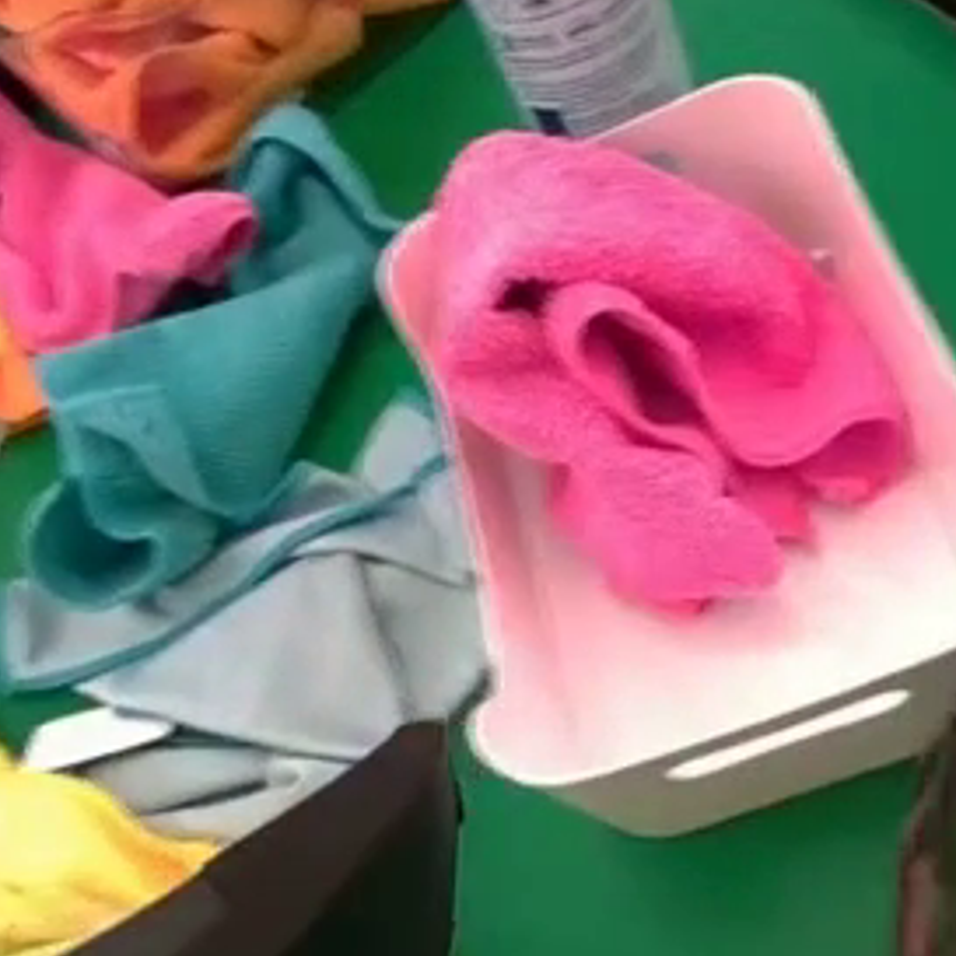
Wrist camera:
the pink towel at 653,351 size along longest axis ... 15 cm
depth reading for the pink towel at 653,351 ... 32 cm
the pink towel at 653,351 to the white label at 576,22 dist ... 11 cm
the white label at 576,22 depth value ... 34 cm
